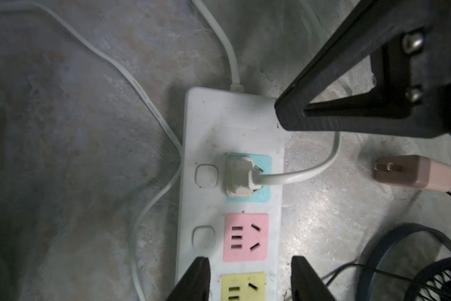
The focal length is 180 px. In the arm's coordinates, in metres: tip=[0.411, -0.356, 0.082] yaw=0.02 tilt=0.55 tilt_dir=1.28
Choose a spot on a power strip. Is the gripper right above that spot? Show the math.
Power strip: pixel (229, 230)
Going straight down, the gripper lands at: (240, 237)
Error right in the image ≈ -0.008 m
Error up in the image ≈ 0.005 m
Image right, in the arm's axes = (cos(yaw), sin(yaw)) = (cos(0.02), sin(0.02)) = (1.000, 0.020)
Image up, in the arm's axes = (-sin(yaw), cos(yaw)) = (-0.020, 1.000)
Move = error right × image right + error up × image up = -0.008 × (1.000, 0.020) + 0.005 × (-0.020, 1.000) = (-0.008, 0.005) m
Target = tip + move = (0.411, -0.356) + (-0.008, 0.005) = (0.403, -0.351) m
Distance to move = √((-0.008)² + 0.005²) = 0.009 m
Lined up (within 0.02 m)? 0.009 < 0.02, so yes
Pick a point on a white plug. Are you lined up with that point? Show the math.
White plug: pixel (241, 168)
Going straight down, the gripper lands at: (240, 237)
Error right in the image ≈ -0.001 m
Error up in the image ≈ 0.047 m
Image right, in the arm's axes = (cos(yaw), sin(yaw)) = (cos(0.02), sin(0.02)) = (1.000, 0.020)
Image up, in the arm's axes = (-sin(yaw), cos(yaw)) = (-0.020, 1.000)
Move = error right × image right + error up × image up = -0.001 × (1.000, 0.020) + 0.047 × (-0.020, 1.000) = (-0.002, 0.047) m
Target = tip + move = (0.411, -0.356) + (-0.002, 0.047) = (0.409, -0.309) m
Distance to move = √((-0.002)² + 0.047²) = 0.047 m
Lined up (within 0.02 m)? 0.047 ≥ 0.02, so no
